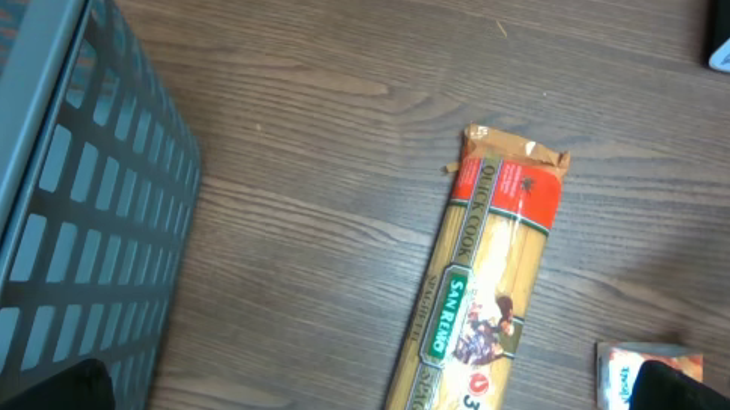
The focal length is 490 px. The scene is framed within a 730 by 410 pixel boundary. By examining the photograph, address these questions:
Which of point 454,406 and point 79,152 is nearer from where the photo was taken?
point 79,152

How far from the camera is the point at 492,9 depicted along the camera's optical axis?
464mm

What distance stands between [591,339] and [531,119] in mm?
197

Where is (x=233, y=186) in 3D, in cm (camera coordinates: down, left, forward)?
(-1.6, 11.6, 43.1)

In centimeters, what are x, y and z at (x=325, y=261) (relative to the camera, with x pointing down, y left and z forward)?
(4.8, 3.4, 41.8)

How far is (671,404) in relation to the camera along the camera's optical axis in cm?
8.0

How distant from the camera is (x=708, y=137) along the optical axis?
439 mm

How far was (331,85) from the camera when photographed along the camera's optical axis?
44.9cm

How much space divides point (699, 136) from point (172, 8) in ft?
1.638

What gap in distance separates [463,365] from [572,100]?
0.843 ft

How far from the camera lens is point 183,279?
0.416 m

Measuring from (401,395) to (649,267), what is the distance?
23.9 cm

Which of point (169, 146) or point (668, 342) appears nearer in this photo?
point (169, 146)

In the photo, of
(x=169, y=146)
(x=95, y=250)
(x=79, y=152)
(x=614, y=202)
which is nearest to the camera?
(x=79, y=152)

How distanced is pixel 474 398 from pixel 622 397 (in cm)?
11.8

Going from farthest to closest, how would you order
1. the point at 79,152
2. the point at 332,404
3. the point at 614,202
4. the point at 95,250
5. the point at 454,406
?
the point at 614,202 > the point at 332,404 > the point at 454,406 > the point at 95,250 > the point at 79,152

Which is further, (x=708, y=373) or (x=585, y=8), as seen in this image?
(x=585, y=8)

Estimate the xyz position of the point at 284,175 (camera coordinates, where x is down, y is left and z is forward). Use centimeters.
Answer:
(-2.6, 7.1, 43.2)

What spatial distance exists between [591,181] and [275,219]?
280mm

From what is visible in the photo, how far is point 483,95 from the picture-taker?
44.7 centimetres

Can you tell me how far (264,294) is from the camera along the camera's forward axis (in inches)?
16.25

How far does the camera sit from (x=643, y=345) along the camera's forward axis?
39.8 centimetres

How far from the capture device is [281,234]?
0.423 meters
